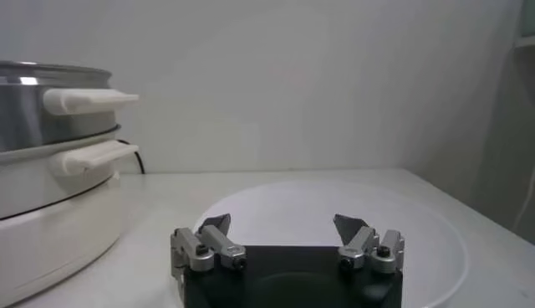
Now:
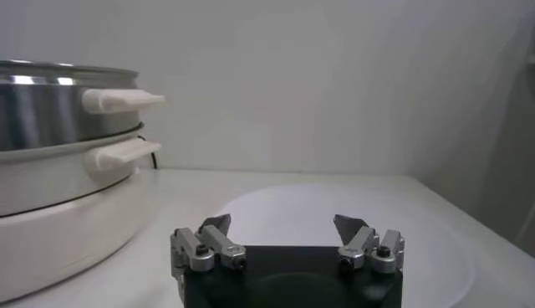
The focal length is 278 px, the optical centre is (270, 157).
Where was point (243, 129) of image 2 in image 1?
[231, 128]
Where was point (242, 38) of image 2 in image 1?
[224, 35]
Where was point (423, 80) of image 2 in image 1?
[411, 70]
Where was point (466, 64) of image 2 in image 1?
[454, 52]
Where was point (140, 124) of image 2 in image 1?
[117, 126]
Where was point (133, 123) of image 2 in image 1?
[107, 125]
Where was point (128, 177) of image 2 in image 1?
[104, 181]
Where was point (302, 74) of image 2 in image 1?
[288, 70]
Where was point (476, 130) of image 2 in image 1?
[468, 119]
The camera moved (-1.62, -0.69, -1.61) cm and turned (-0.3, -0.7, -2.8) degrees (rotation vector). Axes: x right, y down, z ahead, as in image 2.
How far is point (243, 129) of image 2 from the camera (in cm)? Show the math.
Same point in image 1: (231, 128)
Lens distortion: small
Without the rotation = (231, 128) rotated by (0.3, 0.7, 2.8) degrees = (236, 125)
Disparity in x = 236 - 243 = -7 px, too small to triangulate
Estimated depth ≈ 66.8 cm
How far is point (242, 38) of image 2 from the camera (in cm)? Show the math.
Same point in image 1: (224, 35)
Lens distortion: small
Without the rotation = (224, 35) rotated by (0.3, 0.7, 2.8) degrees = (233, 31)
Disparity in x = 233 - 242 = -9 px, too small to triangulate
Estimated depth ≈ 61.3 cm
